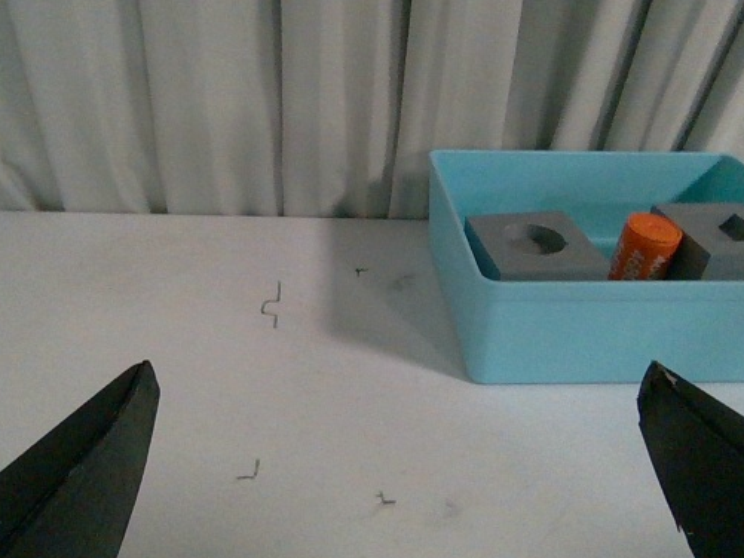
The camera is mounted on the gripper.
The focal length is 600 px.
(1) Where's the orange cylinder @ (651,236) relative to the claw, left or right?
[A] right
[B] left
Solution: A
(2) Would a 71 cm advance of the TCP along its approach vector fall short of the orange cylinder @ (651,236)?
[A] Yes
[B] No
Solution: B
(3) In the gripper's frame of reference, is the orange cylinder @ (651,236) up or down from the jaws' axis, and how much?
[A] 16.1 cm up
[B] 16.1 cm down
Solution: B
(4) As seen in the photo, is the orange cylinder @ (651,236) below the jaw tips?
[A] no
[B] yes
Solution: A
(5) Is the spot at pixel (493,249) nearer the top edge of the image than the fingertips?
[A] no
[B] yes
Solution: B
